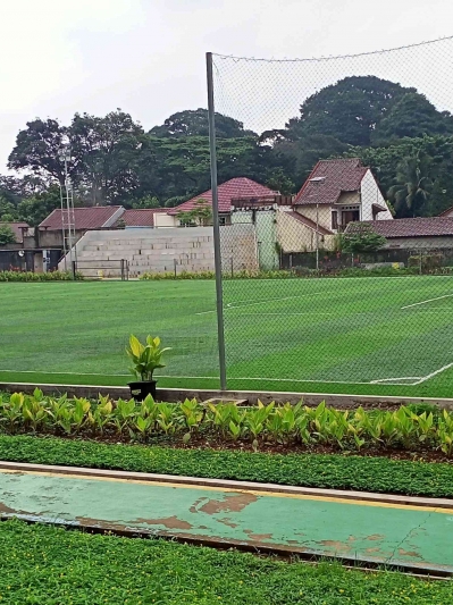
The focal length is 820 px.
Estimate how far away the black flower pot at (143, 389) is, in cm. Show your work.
Opposite edges: (129, 390), (156, 390)
Real span ≈ 26.7 cm
Span in pixels = 156 - 129 = 27 px
Distance = focal length * real span / span in pixels = 820 * 26.7 / 27 = 810.9 cm
